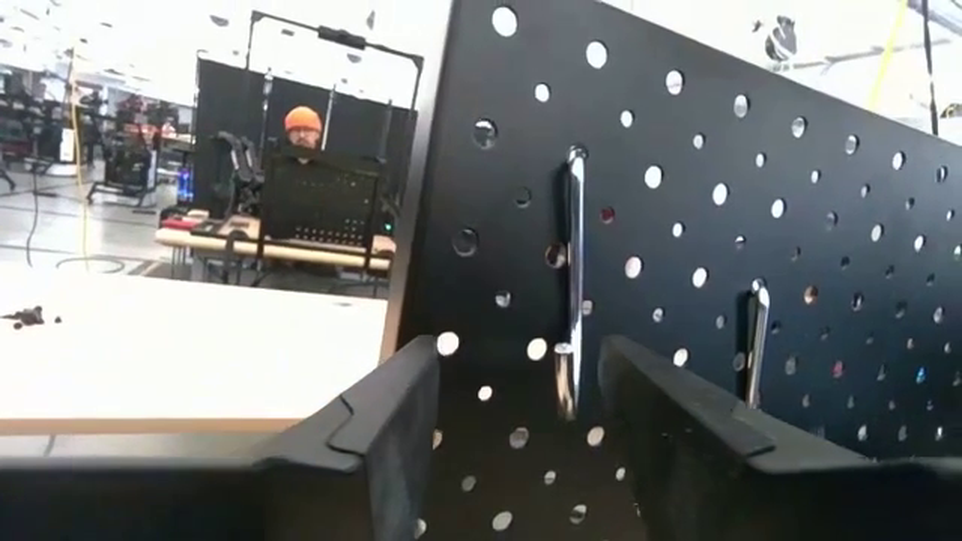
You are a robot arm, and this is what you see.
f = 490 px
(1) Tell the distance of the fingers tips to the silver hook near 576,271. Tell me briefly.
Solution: Around 3 cm to the silver hook near 576,271.
